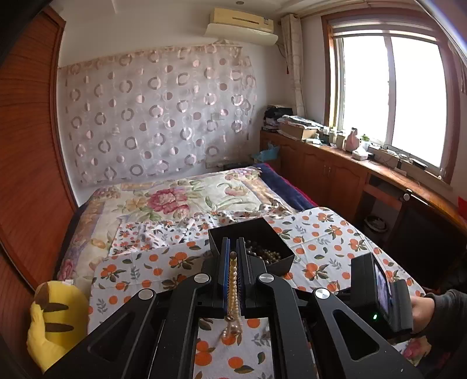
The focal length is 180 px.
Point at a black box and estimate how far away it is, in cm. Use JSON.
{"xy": [256, 229], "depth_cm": 39.3}
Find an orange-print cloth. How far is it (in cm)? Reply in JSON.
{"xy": [323, 242], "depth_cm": 39.4}
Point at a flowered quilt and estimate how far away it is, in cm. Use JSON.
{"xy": [169, 203], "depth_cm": 105.6}
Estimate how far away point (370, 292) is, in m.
0.113
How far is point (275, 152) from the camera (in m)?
1.937
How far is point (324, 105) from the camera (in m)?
1.642
